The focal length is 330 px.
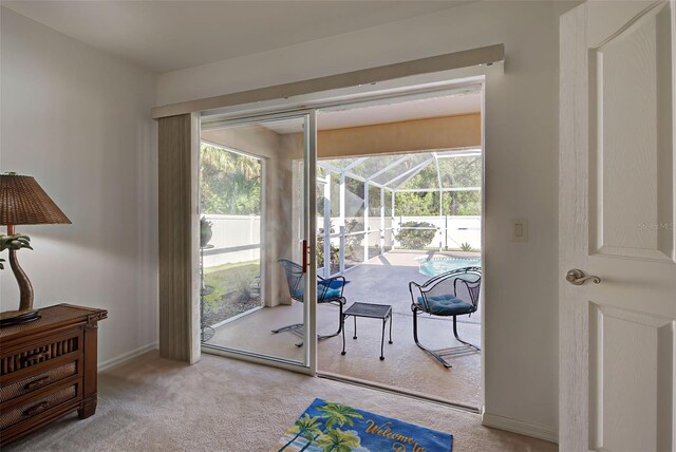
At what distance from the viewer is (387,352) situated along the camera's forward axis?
3.16 m

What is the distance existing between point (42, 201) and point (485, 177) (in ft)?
8.48

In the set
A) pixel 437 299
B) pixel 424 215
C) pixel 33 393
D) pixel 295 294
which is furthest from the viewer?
pixel 424 215

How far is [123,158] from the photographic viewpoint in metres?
2.80

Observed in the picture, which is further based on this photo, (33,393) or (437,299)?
(437,299)

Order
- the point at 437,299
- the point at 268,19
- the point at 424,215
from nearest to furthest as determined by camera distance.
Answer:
the point at 268,19, the point at 437,299, the point at 424,215

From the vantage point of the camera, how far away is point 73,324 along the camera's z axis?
1966 millimetres

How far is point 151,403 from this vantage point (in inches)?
85.5

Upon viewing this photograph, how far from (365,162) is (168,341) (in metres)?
4.50

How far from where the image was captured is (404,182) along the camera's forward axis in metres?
7.69

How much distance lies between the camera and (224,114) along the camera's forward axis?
282cm

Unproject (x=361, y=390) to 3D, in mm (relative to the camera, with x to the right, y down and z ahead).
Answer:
(173, 1195, 2387)

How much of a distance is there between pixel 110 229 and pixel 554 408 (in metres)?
3.36

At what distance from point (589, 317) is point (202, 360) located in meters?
2.81

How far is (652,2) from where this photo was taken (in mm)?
1214

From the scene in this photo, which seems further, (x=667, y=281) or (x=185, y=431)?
(x=185, y=431)

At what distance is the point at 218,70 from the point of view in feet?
9.20

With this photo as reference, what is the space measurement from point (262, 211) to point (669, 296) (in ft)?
8.33

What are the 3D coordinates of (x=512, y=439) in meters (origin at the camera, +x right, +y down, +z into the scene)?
(0.99, 1.21, 1.85)

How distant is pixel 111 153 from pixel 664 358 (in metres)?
3.57

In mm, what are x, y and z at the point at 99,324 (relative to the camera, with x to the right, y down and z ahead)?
(-1925, 798, 2650)

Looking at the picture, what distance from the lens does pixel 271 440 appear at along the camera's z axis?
5.98 ft

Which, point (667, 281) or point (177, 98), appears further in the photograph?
point (177, 98)
